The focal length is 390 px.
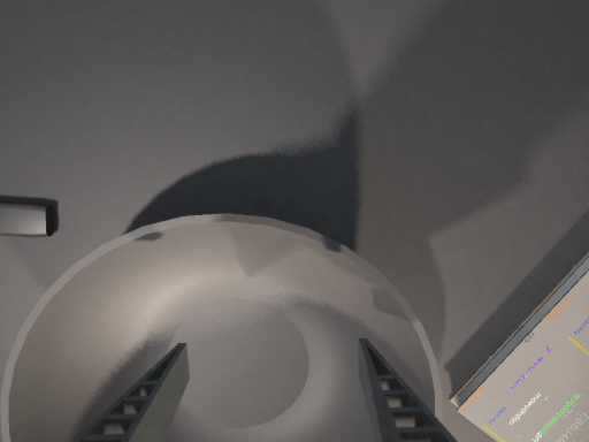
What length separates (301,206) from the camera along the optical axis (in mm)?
195

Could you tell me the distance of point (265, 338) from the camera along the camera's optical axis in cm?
20.2

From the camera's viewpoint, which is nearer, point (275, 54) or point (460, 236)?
point (275, 54)

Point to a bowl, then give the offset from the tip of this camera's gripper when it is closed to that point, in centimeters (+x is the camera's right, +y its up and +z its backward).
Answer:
[237, 326], offset (-2.2, -0.4, -6.0)

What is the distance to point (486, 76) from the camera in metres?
0.188

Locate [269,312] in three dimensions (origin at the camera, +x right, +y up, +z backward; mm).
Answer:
(-13, -47, -199)

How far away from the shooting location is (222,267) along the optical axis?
0.612 ft

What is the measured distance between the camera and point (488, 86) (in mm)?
189

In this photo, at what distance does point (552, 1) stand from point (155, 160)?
202 mm

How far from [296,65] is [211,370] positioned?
158 mm

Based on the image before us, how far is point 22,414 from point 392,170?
19.2 centimetres

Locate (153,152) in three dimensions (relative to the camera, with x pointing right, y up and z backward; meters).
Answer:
(-0.067, 0.033, -0.186)

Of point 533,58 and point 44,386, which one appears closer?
point 44,386

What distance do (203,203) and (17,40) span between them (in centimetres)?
10.8

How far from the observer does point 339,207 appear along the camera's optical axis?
0.642 ft

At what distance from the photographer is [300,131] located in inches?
7.40

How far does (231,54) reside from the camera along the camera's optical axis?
180mm
